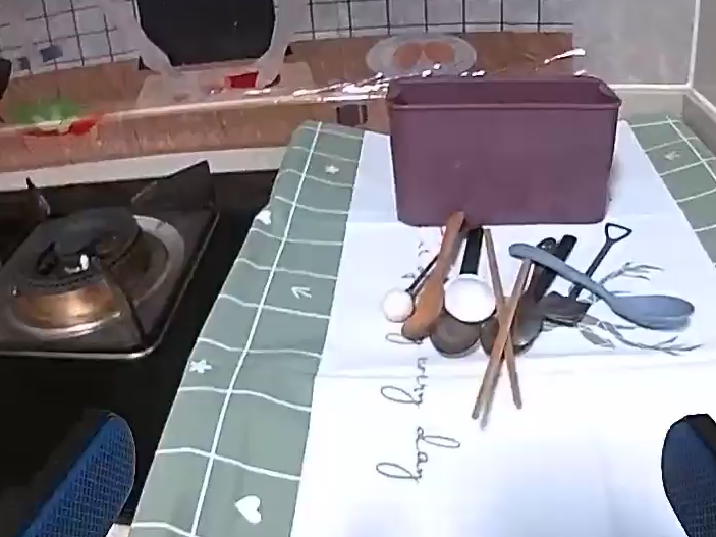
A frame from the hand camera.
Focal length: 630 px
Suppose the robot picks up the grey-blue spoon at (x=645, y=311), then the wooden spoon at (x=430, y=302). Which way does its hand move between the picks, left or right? Left
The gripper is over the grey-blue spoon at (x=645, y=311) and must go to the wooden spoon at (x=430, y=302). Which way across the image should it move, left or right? Left
